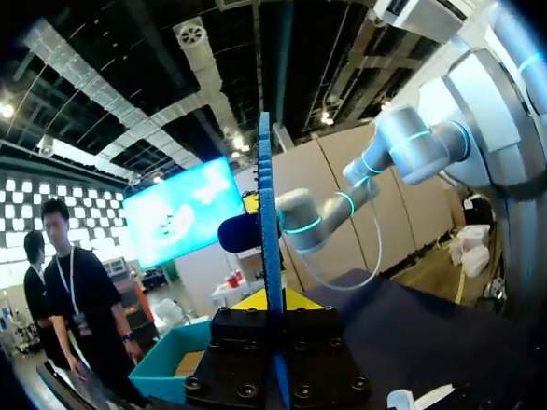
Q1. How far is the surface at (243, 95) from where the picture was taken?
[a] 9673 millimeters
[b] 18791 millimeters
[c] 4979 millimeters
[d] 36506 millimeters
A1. [c]

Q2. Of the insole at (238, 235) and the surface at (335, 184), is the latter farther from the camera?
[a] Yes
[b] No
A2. [a]

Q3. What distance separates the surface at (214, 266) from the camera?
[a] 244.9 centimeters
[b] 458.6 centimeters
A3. [a]

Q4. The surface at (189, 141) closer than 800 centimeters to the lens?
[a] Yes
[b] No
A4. [a]

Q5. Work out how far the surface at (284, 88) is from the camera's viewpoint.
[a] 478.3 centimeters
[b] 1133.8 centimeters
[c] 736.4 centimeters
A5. [a]

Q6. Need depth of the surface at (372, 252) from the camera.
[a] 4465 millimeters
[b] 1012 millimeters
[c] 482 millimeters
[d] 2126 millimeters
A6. [d]

